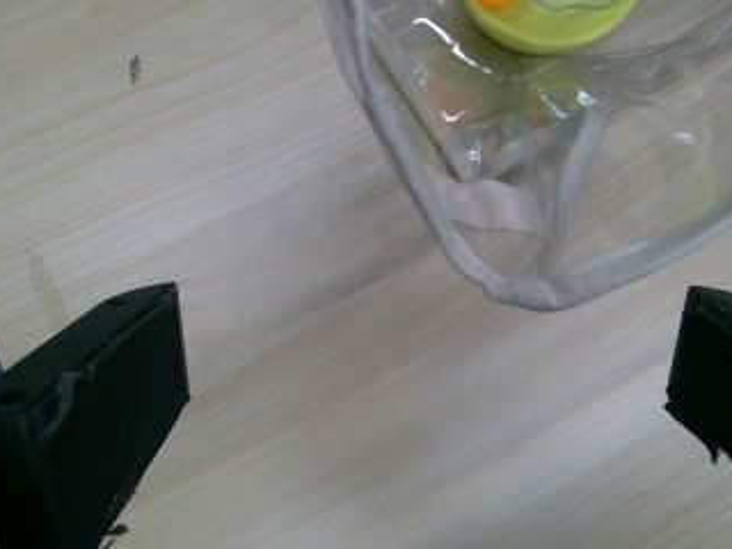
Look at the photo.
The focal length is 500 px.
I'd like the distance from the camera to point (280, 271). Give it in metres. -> I'd say 0.238 m.
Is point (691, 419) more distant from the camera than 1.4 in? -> Yes
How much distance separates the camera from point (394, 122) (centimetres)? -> About 11.9 cm from the camera.
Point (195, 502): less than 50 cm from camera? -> Yes
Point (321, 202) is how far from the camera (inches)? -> Roughly 9.6 in.
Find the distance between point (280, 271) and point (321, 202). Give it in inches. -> It's about 1.5 in.
